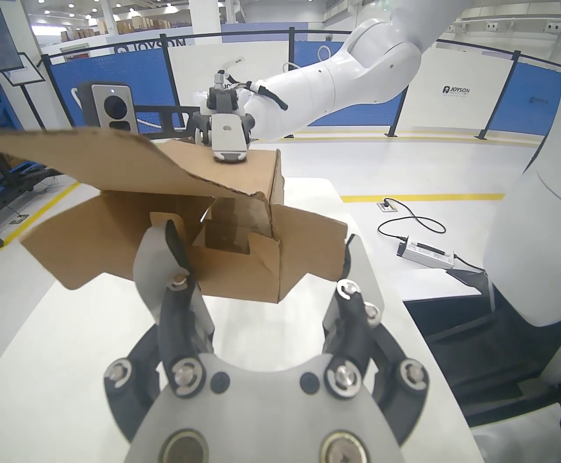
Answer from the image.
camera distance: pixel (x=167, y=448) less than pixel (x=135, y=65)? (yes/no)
Yes.
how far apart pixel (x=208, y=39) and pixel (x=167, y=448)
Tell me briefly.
They're about 3.22 metres apart.
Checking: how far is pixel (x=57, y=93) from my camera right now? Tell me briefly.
I'd estimate 2.41 metres.
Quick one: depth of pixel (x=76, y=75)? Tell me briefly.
2.33 metres, roughly.
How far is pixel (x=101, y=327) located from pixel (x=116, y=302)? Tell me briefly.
I get 0.04 metres.
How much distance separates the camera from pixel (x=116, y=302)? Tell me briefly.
Close to 0.32 metres.
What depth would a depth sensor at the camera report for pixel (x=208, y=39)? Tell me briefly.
I'd say 2.25 metres.
